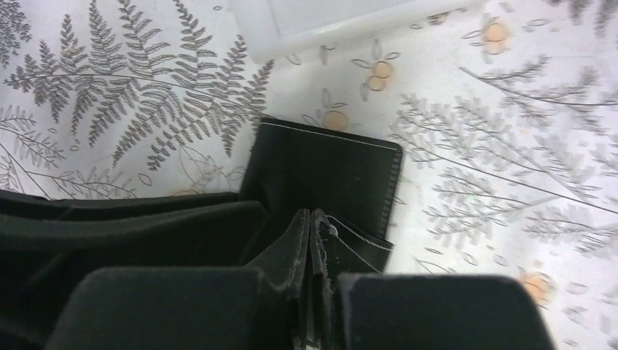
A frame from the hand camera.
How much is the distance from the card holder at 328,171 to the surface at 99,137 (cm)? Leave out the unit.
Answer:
13.0
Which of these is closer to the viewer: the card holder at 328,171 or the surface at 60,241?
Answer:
surface at 60,241
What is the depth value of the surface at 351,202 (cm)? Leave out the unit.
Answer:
15.8
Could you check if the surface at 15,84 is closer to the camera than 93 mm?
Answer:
no
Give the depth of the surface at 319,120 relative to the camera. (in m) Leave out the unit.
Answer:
0.167
